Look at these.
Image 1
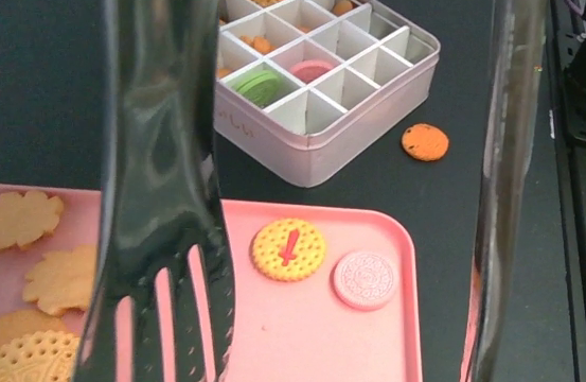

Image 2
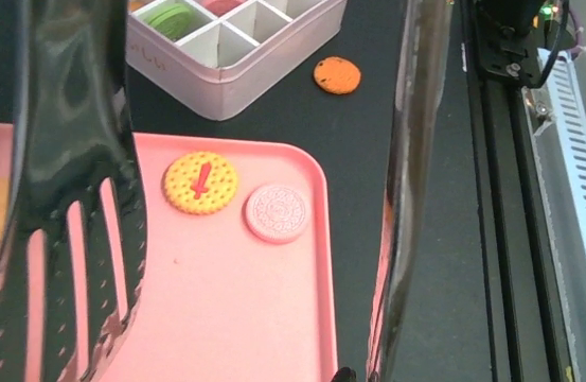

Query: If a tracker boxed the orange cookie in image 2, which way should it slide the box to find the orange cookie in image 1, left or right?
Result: right
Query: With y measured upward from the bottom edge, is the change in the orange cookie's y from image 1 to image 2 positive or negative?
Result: positive
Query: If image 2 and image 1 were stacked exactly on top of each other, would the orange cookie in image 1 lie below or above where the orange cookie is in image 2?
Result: below
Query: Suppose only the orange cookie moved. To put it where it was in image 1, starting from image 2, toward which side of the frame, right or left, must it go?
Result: right
